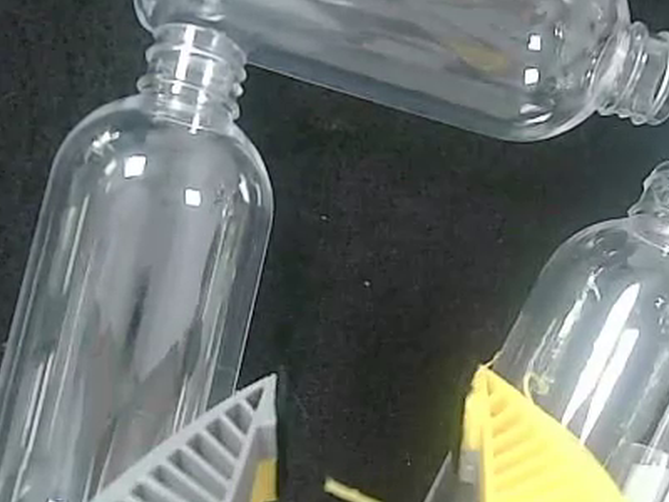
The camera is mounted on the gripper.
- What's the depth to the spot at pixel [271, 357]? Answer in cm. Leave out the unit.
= 17.0
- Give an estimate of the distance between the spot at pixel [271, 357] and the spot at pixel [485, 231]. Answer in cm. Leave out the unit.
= 5.8
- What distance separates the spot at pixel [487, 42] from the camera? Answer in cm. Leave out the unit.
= 14.6
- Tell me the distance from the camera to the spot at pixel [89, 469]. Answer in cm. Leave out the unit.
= 13.2
